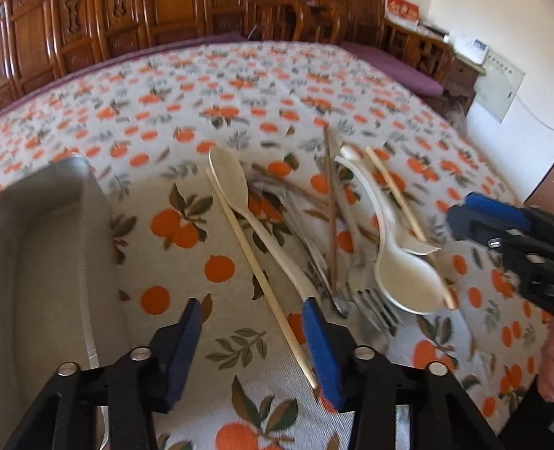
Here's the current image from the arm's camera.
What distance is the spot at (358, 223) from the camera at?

~211 mm

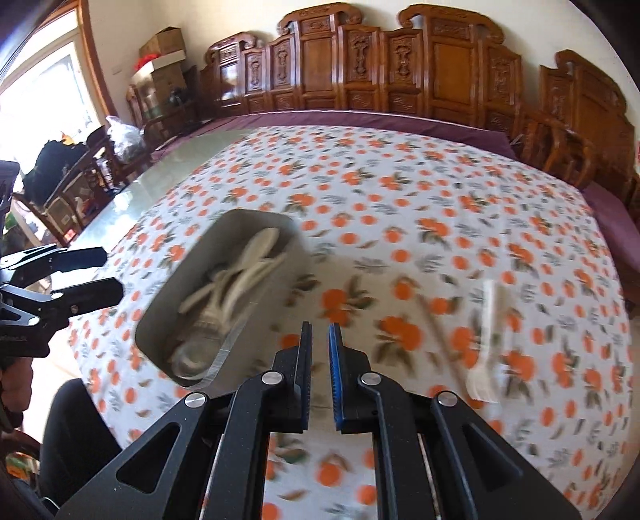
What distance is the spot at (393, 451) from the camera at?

~48 mm

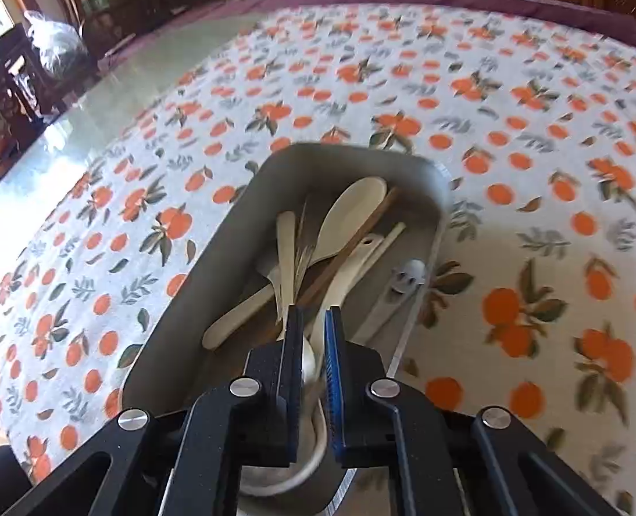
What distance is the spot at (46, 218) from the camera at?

~371 mm

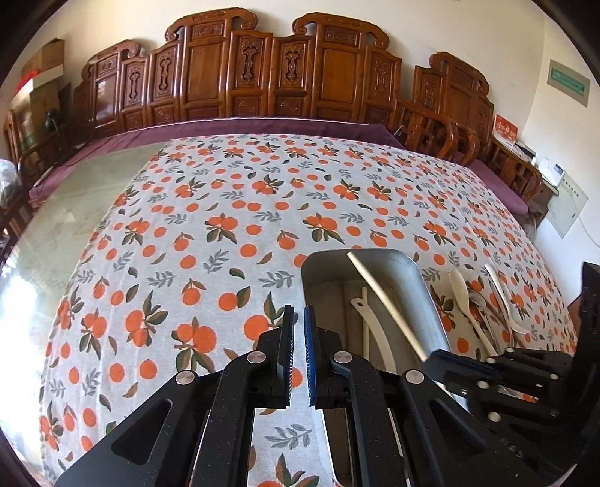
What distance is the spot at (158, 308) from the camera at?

~213 mm

